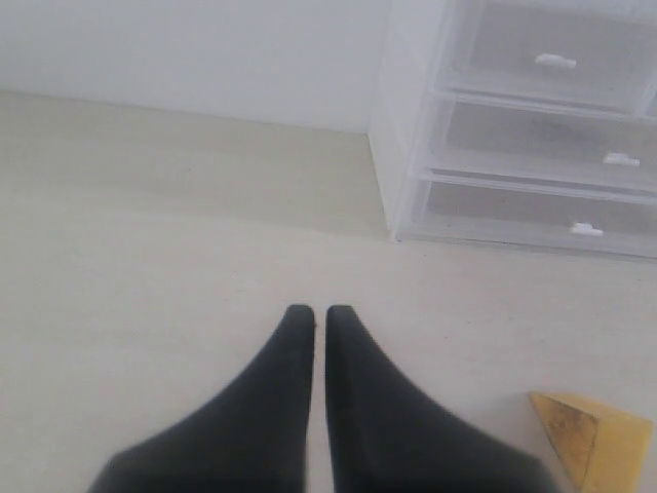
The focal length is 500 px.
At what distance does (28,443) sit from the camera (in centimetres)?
27.7

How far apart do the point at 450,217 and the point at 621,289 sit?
0.539 feet

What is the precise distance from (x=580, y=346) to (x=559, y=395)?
0.07 m

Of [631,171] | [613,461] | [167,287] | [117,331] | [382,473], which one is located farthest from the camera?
[631,171]

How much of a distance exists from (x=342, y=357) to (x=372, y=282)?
33.9 cm

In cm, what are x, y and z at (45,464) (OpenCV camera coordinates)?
(-14.8, 12.7, 26.8)

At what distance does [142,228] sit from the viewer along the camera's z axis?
44.9 cm

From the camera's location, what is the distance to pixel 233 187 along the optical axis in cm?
52.9

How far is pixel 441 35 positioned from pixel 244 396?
14.47 inches

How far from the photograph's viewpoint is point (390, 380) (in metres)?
0.08

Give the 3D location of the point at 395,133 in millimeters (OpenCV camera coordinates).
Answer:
(69, -91, 504)

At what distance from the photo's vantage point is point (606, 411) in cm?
30.4

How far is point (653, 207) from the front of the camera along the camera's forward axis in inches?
18.79

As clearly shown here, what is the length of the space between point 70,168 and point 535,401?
1.549 feet

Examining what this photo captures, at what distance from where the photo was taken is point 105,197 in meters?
0.48

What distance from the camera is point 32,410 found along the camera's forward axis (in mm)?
293

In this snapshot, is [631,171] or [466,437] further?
[631,171]

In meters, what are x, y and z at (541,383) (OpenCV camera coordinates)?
(0.150, 0.112, 0.357)

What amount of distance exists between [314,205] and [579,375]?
0.908ft

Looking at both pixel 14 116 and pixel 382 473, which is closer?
pixel 382 473

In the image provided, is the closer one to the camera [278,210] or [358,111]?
[278,210]

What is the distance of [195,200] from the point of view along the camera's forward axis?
0.50 meters

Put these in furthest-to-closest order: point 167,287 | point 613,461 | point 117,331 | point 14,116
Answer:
1. point 14,116
2. point 167,287
3. point 117,331
4. point 613,461
